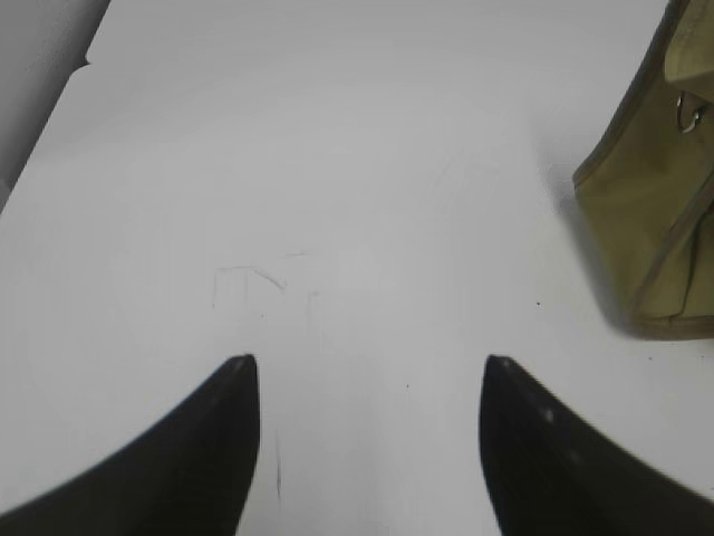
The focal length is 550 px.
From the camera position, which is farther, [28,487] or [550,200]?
[550,200]

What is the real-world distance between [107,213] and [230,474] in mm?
421

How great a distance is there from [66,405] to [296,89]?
1.218 feet

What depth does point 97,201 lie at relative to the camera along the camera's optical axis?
0.477 meters

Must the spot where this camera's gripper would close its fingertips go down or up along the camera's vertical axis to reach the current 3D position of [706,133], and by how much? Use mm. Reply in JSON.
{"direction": "up", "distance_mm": 99}

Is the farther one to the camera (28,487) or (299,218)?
(299,218)

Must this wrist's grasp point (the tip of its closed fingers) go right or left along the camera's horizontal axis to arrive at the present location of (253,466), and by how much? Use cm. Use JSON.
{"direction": "left", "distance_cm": 2.4}

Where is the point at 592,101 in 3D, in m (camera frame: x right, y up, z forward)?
(0.240, 0.151, 0.563)

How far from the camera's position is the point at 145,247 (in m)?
0.445

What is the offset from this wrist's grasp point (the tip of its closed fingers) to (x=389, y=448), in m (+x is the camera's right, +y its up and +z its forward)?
(0.018, -0.087, 0.219)

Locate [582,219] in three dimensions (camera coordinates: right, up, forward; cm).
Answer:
(18.8, 2.5, 46.0)

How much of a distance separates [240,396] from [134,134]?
19.42 inches

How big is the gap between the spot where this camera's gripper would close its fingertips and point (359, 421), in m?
0.242

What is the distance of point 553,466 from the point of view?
0.261ft

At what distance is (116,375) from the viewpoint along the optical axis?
37.2 cm

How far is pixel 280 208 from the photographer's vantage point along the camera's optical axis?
1.546 feet

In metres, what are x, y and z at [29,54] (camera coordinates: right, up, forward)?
(-0.335, 0.200, 0.567)

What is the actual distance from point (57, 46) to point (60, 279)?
32.8 centimetres

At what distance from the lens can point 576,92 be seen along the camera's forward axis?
573mm

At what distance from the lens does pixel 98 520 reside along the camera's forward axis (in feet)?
0.205

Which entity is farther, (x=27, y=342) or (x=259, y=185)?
(x=259, y=185)

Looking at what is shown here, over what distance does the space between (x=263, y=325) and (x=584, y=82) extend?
1.406 ft

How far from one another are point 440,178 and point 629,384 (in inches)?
8.89

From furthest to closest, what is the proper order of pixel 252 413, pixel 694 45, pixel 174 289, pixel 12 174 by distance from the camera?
pixel 12 174 → pixel 174 289 → pixel 694 45 → pixel 252 413

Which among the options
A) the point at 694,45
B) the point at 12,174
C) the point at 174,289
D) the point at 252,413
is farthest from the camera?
the point at 12,174

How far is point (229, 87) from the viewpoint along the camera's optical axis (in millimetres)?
584

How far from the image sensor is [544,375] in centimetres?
37.1
